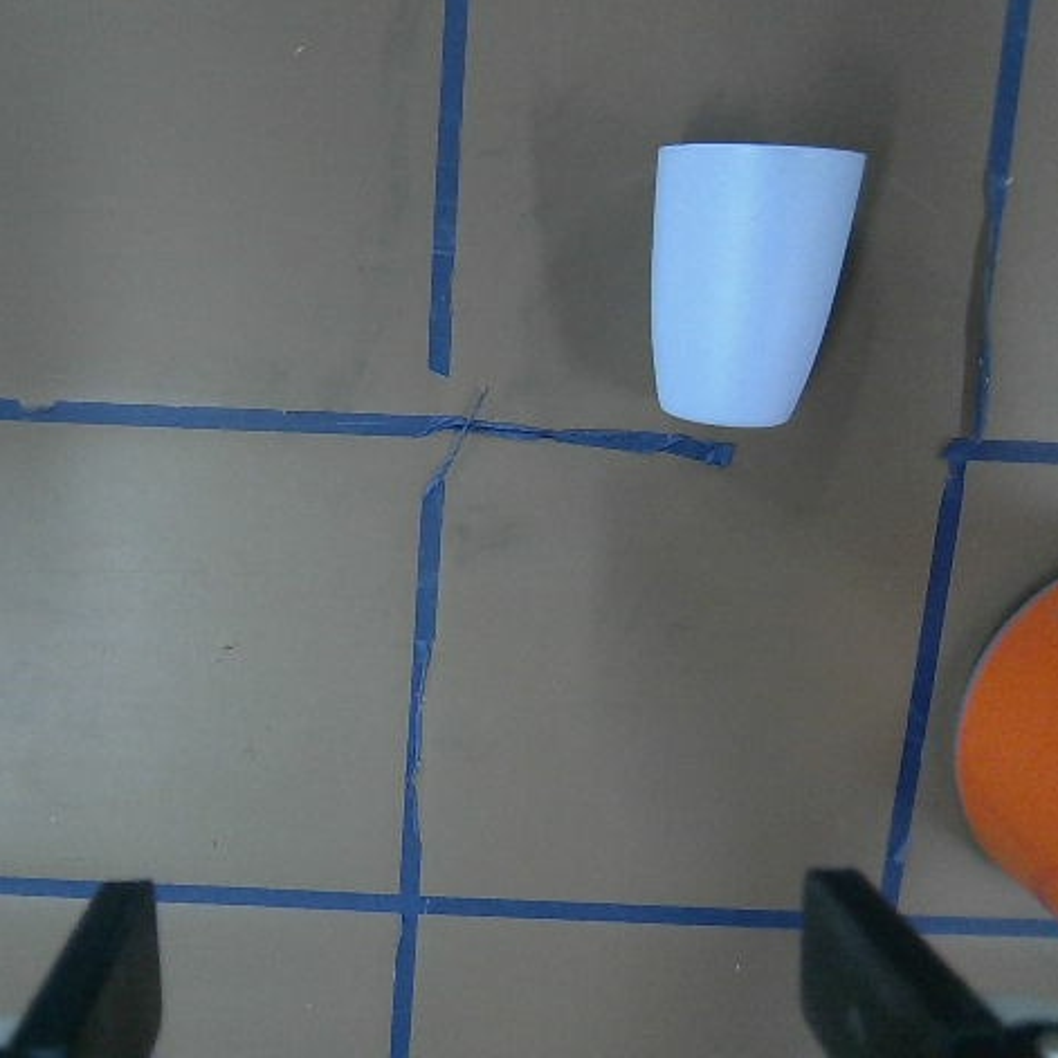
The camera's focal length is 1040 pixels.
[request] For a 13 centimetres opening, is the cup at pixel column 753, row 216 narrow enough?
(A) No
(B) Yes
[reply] B
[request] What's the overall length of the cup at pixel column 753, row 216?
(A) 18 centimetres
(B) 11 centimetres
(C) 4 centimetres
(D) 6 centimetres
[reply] B
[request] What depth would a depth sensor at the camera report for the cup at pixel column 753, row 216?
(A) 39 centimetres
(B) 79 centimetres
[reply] A
